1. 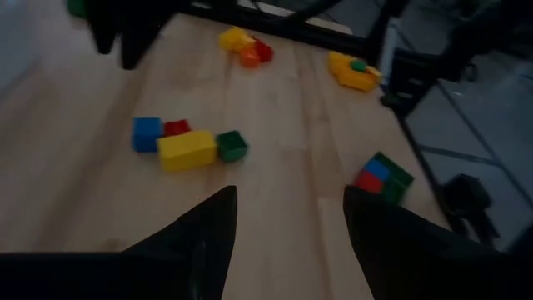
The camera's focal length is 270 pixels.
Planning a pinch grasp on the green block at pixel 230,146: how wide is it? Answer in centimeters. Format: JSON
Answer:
{"estimate_cm": 3.8}
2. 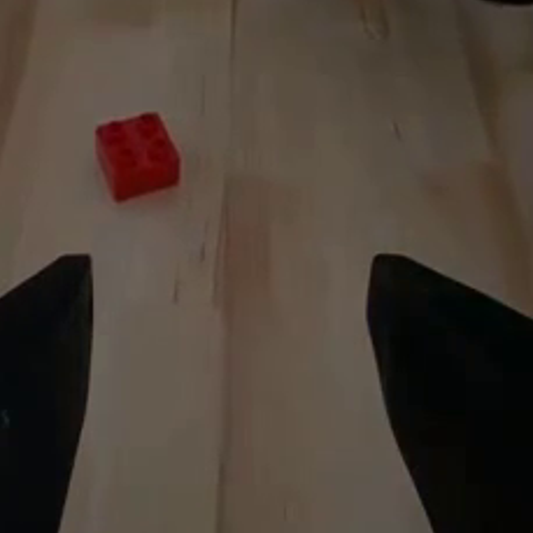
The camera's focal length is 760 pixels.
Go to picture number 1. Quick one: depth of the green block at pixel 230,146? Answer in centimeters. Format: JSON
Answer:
{"estimate_cm": 33.5}
